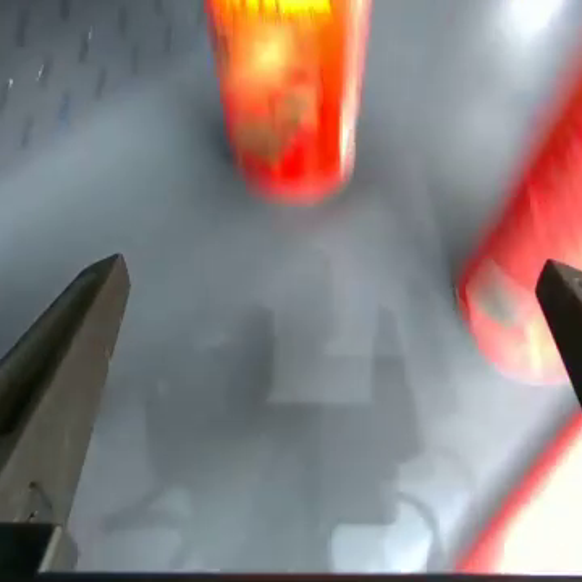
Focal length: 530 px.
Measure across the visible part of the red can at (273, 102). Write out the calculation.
Physical span ≈ 6.0 cm
Edge pixels: (223, 102), (358, 102)
Span in pixels = 358 - 223 = 135 px
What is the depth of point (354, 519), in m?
0.218
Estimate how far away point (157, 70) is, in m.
0.328
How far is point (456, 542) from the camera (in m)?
0.212
